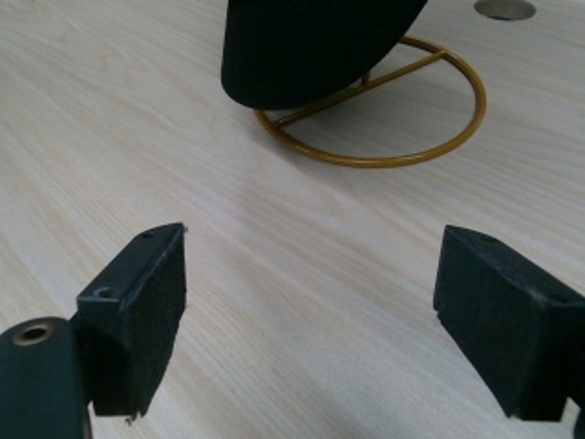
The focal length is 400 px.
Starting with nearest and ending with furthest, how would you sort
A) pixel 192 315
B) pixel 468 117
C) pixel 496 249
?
pixel 496 249
pixel 192 315
pixel 468 117

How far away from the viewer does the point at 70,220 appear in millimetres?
218

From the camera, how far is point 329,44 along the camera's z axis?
154mm

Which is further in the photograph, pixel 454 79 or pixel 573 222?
pixel 454 79

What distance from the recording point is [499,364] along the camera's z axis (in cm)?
8.1

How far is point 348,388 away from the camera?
158 millimetres

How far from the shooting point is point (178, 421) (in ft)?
0.496

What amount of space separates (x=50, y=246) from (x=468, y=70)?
29.4cm

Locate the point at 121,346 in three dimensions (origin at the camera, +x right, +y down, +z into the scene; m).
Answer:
(-0.028, 0.021, 0.063)

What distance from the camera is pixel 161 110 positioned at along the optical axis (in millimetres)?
279

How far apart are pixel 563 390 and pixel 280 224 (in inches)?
5.97

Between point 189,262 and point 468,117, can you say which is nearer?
point 189,262

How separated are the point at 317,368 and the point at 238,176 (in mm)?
120

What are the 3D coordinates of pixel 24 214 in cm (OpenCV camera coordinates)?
(-15.5, -0.3, 22.1)

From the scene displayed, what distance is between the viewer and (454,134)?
0.821 ft

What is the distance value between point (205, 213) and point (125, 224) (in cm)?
4.5

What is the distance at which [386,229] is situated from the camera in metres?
0.206

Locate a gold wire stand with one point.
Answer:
[395,110]
